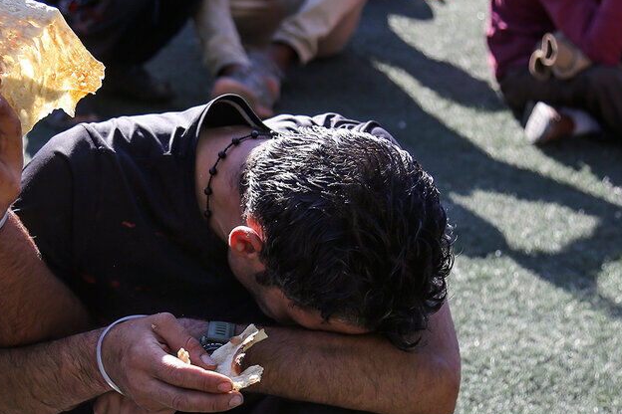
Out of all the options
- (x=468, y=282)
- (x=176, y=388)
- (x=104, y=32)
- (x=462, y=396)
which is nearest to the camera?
(x=176, y=388)

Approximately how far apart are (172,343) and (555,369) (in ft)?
4.68

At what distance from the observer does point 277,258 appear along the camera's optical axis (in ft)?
5.63

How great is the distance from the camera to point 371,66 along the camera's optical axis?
15.9 feet

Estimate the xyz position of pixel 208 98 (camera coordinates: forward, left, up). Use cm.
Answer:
(432, 43, 46)

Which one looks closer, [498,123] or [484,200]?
[484,200]

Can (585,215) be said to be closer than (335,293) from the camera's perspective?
No

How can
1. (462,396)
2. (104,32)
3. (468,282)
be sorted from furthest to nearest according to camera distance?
1. (104,32)
2. (468,282)
3. (462,396)

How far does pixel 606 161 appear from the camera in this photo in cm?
413

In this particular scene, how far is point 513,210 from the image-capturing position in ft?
11.9

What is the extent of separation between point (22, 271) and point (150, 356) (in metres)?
0.26

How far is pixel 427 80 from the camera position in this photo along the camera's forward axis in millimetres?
4727

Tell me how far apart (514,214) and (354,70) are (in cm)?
144

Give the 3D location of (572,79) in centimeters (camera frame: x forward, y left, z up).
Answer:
(416, -102, 51)

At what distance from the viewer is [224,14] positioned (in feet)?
14.3

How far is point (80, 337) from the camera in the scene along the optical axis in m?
1.72

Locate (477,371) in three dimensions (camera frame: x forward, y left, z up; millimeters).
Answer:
(2756, -426, -423)

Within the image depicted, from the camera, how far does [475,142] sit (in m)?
4.16

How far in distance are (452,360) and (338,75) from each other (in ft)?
9.70

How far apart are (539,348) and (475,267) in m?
0.43

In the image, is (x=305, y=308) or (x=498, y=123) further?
(x=498, y=123)

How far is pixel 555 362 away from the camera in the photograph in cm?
283

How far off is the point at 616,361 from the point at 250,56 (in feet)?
7.31
